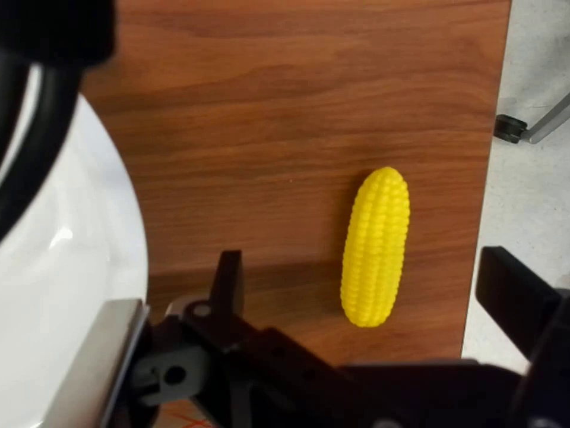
Q1. What distance separates point 540,219 from the camera in centimeters? Leave out the unit.
A1. 115.9

Q2. Depth reading at point 333,69 in centimeters? Leave out the unit.
A2. 20.9

Q3. Please give distance of point 333,69 from point 364,95. In centimeters, please. Leave out the unit.
A3. 2.0

